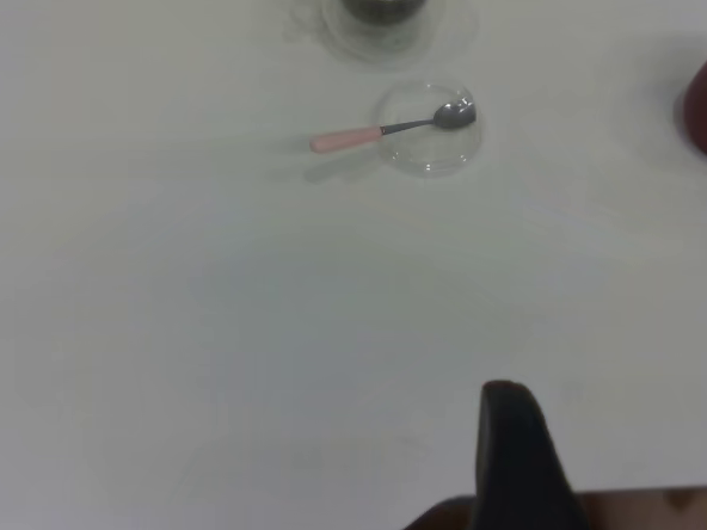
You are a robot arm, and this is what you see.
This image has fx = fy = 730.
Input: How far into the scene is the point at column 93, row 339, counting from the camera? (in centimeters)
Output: Estimated at 50.5 cm.
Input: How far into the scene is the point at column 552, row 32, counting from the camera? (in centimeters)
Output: Estimated at 62.9 cm.
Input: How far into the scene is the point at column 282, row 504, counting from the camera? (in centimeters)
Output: Estimated at 46.5 cm.
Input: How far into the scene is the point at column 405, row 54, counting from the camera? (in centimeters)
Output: Estimated at 61.5 cm.
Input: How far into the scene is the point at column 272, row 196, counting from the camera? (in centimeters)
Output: Estimated at 55.5 cm.
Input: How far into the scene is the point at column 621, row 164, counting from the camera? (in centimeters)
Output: Estimated at 57.5 cm.
